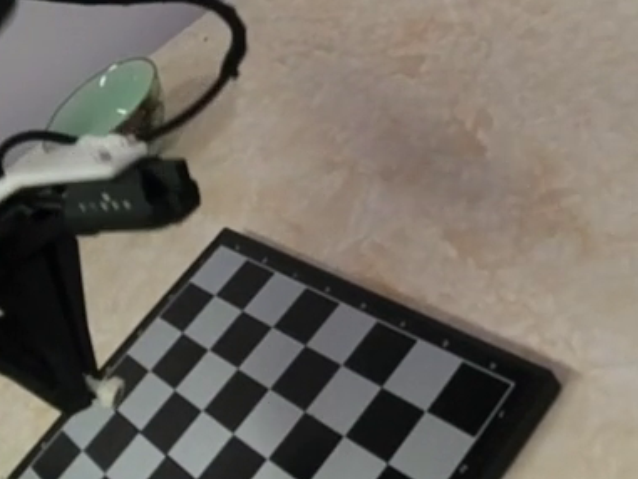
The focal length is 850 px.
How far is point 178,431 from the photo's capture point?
1.593 ft

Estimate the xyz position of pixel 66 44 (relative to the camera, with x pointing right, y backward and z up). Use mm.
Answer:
(-277, -904, 210)

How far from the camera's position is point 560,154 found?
50.7cm

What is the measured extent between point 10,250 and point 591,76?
1.241 feet

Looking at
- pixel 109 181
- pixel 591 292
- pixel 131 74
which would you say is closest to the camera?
pixel 109 181

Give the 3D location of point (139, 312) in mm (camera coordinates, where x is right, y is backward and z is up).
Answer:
(-128, -608, -52)

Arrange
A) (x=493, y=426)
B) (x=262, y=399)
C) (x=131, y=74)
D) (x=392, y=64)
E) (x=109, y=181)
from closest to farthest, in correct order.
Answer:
(x=109, y=181), (x=493, y=426), (x=262, y=399), (x=392, y=64), (x=131, y=74)

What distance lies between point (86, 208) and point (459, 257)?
0.23 m

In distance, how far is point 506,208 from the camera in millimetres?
498

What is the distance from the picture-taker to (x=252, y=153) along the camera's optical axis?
675 millimetres

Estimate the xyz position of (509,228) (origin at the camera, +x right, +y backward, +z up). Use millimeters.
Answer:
(110, -486, 6)

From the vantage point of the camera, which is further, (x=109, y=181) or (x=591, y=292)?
(x=591, y=292)

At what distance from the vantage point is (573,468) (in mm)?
370

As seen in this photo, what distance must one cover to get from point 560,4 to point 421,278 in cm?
25.9

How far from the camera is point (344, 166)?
23.78 inches

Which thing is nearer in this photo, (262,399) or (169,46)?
(262,399)

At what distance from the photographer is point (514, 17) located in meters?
0.63

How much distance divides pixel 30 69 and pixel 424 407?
2.173 ft

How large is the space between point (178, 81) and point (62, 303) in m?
0.48

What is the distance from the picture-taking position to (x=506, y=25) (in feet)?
2.04

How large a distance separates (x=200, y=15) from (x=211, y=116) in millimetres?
255

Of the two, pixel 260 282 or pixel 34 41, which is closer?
pixel 260 282

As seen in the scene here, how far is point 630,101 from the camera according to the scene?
0.51 metres
